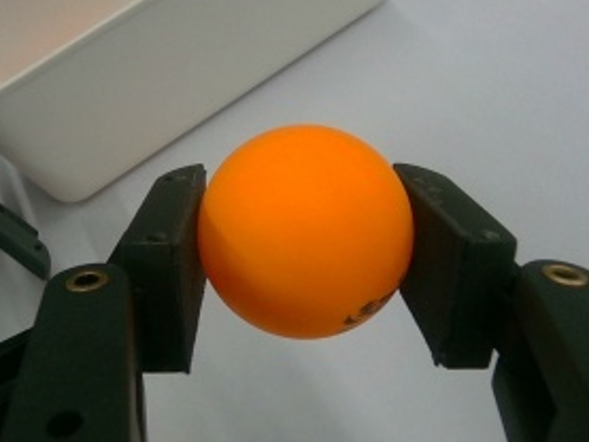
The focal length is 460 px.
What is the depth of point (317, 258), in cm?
8.1
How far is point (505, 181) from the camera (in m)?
0.23
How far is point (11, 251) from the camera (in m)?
0.21
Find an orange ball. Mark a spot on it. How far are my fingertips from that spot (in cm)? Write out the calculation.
Where the fingertips would meet: at (301, 239), depth ≈ 11.2 cm
Orange ball: at (305, 228), depth ≈ 8.1 cm
Forward = object depth - fingertip depth = 8.1 - 11.2 = -3.1 cm
Right of the fingertips ≈ -0.2 cm
Down from the fingertips ≈ -0.4 cm
Straight-line distance = sqrt(forward^2 + right^2 + down^2) = sqrt((-3.1)^2 + (-0.2)^2 + (-0.4)^2) = 3.1 cm
